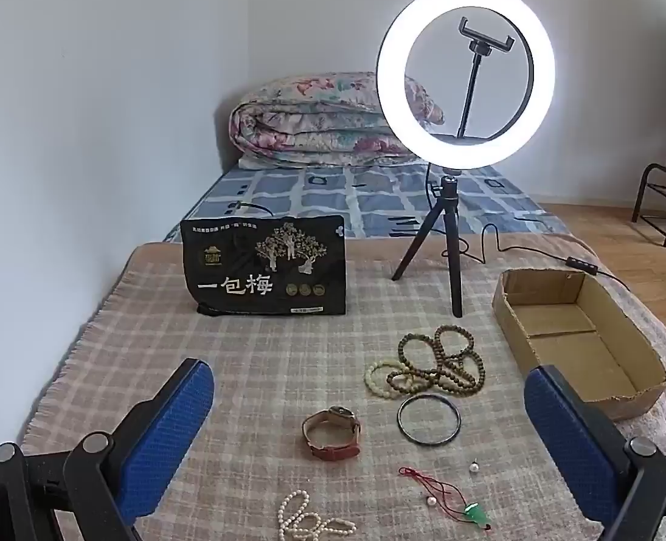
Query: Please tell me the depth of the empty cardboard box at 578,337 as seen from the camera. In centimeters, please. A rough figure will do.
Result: 46 centimeters
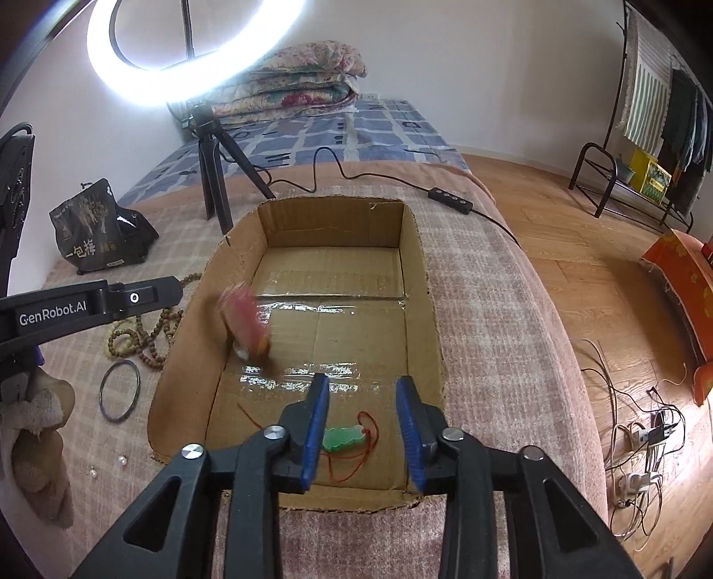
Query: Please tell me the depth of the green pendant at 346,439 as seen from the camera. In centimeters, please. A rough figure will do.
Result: 17 centimeters
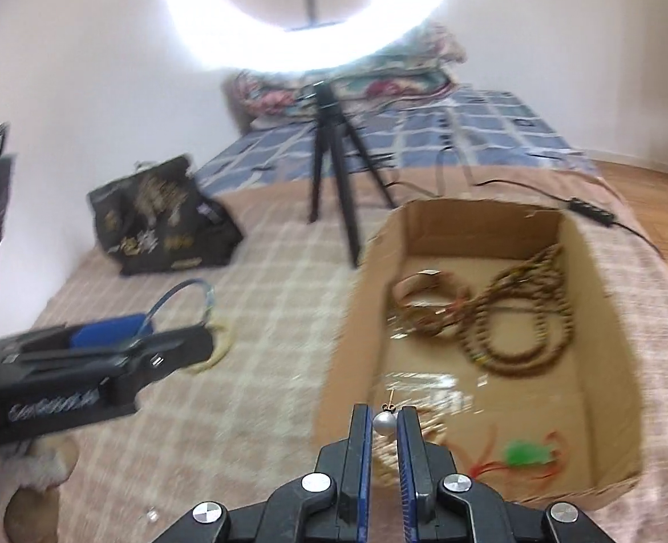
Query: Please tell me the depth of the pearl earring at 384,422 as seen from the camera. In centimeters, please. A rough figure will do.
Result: 11 centimeters
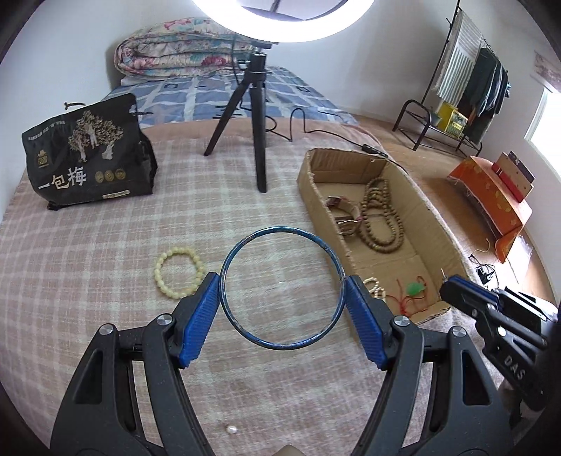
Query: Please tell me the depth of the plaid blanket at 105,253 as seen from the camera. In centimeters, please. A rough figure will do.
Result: 20 centimeters
